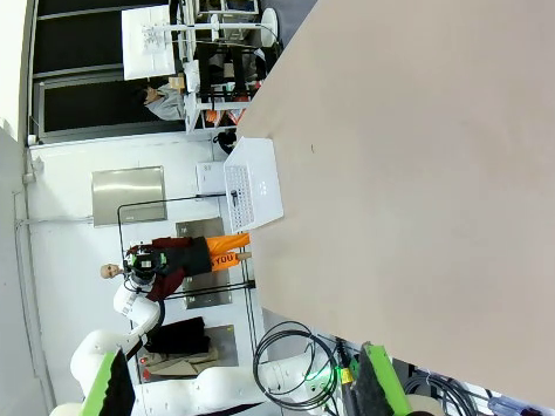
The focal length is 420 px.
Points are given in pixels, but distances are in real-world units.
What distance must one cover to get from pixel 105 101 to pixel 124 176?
85.8cm

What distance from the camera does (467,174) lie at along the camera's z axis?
0.418 m

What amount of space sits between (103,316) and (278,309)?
3.504 metres

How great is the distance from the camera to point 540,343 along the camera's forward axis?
1.077 feet

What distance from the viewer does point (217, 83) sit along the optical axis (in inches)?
127.07

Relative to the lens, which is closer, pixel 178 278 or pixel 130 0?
pixel 178 278

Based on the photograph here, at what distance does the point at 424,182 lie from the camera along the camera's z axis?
0.492 metres

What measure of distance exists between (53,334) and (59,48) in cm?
311.6

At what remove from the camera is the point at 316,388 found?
107.8cm

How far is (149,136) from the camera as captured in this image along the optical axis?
4.311 meters

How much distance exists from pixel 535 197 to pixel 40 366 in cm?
444.0

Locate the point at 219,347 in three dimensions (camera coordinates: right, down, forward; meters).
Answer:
(-0.601, 1.469, 4.275)

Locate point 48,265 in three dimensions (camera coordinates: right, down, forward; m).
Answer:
(-2.351, 0.573, 3.892)

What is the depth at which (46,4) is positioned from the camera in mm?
3982

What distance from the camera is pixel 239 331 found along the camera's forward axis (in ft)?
14.291

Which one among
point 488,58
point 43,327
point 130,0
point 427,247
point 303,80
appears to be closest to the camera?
point 488,58

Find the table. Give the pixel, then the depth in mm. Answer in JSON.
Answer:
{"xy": [456, 148], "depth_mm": 432}

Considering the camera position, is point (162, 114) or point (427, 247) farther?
point (162, 114)
